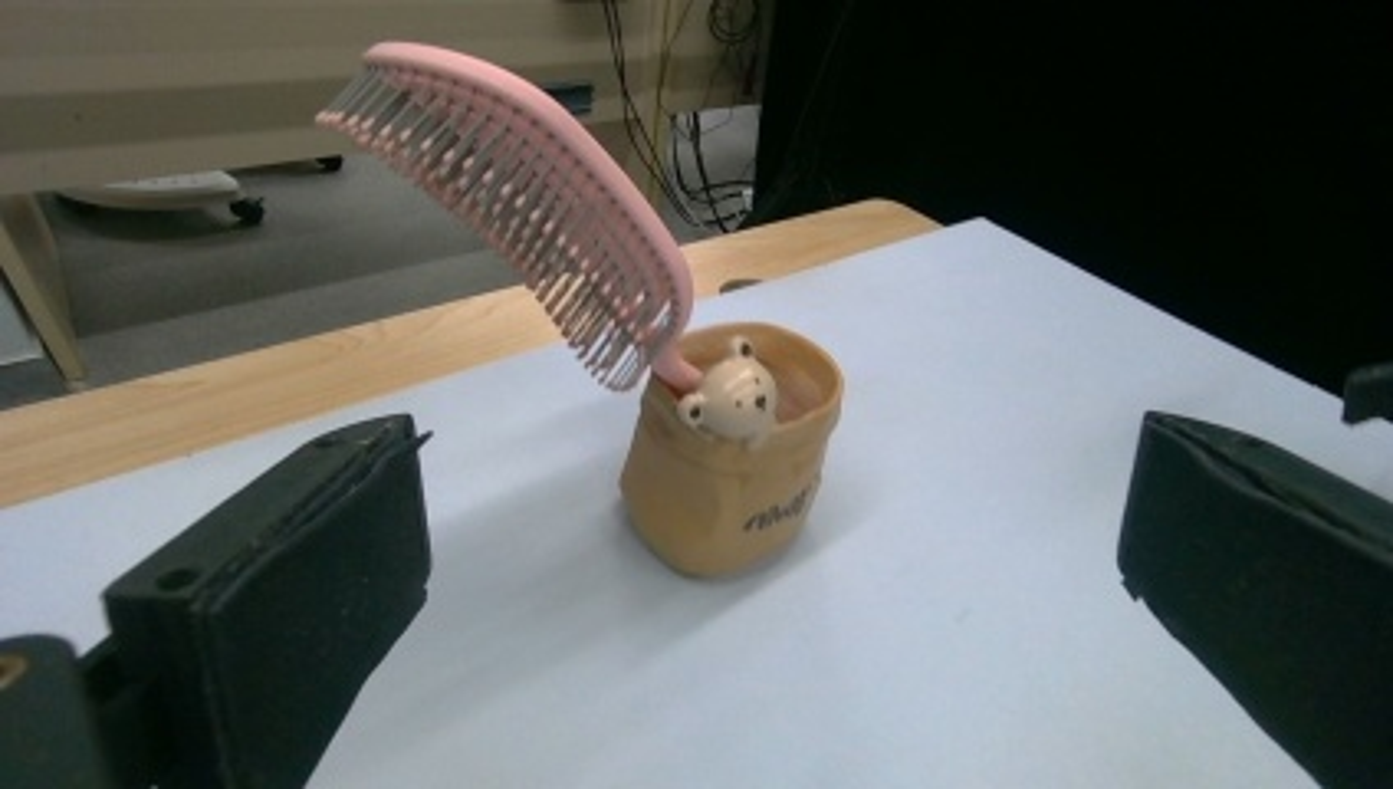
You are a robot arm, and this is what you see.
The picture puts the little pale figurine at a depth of 23.1 cm.
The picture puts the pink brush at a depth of 17.7 cm.
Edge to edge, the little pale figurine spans 2.7 cm.
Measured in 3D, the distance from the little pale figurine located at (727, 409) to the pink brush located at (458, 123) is 11.4 cm.
